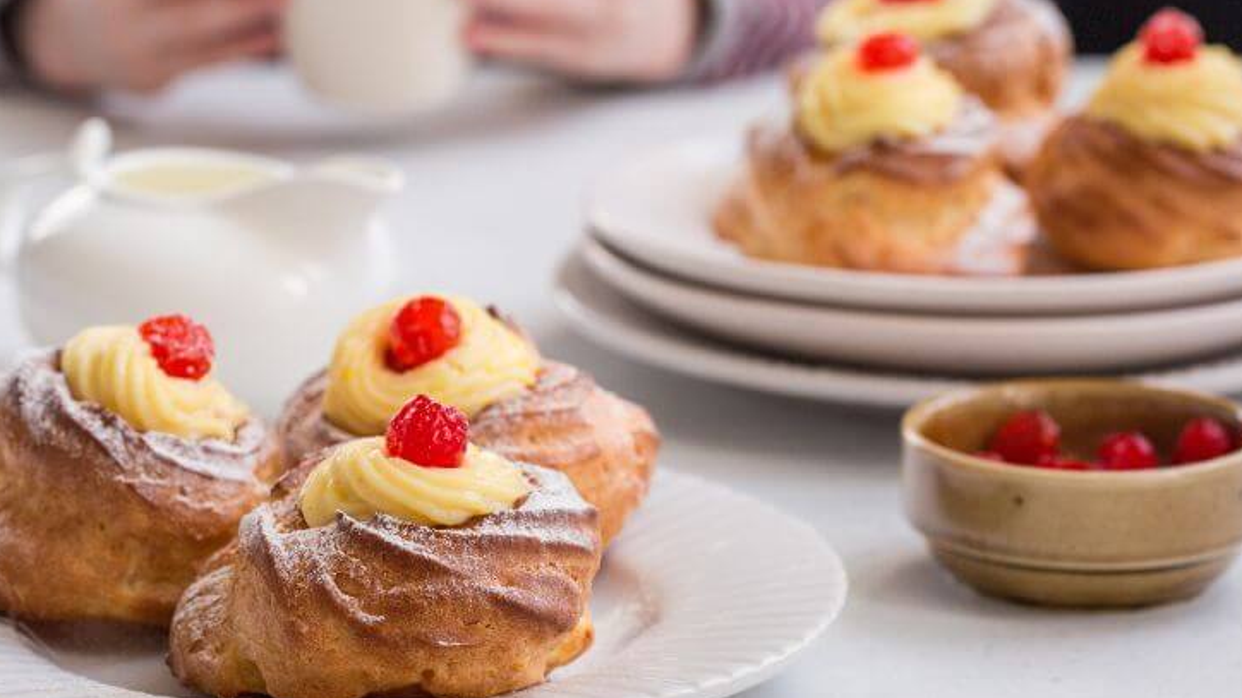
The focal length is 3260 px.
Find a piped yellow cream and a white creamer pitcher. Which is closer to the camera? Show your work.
Piped yellow cream: pixel (409, 486), depth ≈ 64.2 cm
White creamer pitcher: pixel (196, 247), depth ≈ 83.9 cm
Depths: 64.2 < 83.9
Closer to the camera: piped yellow cream
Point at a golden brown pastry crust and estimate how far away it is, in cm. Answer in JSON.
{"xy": [391, 602], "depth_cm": 63.4}
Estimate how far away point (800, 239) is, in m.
0.891
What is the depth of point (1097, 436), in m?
0.758
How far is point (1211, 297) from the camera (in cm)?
83.3
